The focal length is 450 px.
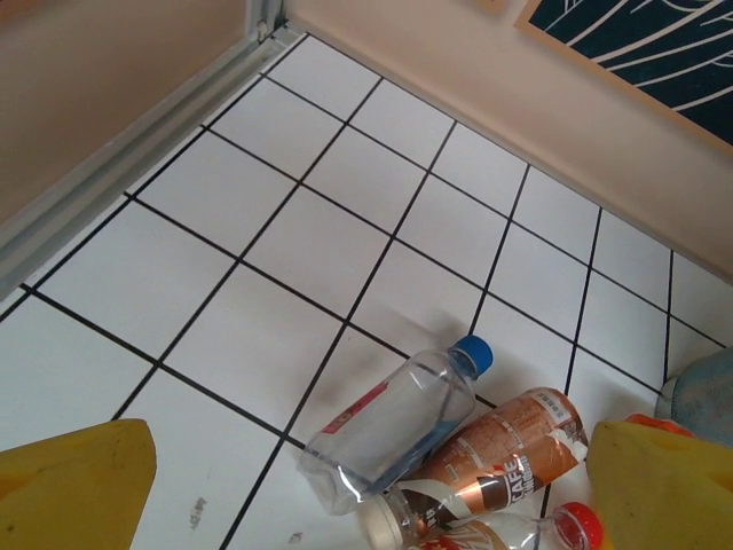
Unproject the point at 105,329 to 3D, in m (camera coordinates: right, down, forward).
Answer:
(-0.177, 0.036, 0.309)

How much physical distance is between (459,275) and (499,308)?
48 millimetres

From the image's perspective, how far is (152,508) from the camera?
26.9cm

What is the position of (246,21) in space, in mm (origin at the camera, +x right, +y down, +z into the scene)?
(-140, -305, 534)

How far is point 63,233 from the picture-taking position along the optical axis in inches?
13.03

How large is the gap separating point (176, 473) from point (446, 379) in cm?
18.8

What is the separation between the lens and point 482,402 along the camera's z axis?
0.368 m

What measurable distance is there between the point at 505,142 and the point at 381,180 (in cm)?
20.1

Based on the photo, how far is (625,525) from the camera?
0.268 feet

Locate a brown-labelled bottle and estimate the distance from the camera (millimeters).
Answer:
(515,453), 293 millimeters

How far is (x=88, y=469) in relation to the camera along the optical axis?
0.243 ft

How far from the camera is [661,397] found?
16.69 inches

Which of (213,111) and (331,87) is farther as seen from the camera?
(331,87)

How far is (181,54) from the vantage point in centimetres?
45.1

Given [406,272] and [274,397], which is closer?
[274,397]

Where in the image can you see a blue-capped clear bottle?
[395,430]

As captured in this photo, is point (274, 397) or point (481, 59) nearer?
point (274, 397)

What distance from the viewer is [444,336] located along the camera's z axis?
15.20 inches

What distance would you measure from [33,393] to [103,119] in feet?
0.789
